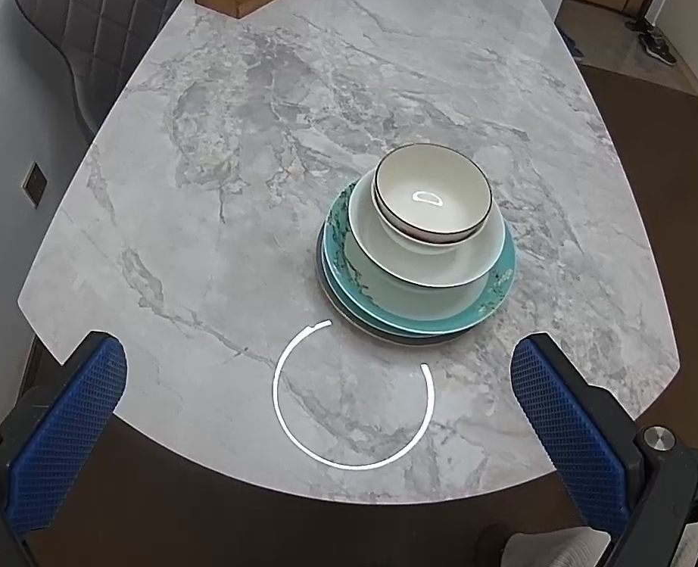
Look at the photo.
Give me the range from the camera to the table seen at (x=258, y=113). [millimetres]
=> 650
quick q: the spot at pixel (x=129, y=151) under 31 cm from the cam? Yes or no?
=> No.
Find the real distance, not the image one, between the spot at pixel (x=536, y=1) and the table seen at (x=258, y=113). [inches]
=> 32.0
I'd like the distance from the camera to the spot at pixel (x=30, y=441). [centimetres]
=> 7.4
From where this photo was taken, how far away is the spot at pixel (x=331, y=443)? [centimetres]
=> 44.3
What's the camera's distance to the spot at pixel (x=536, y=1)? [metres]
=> 0.957
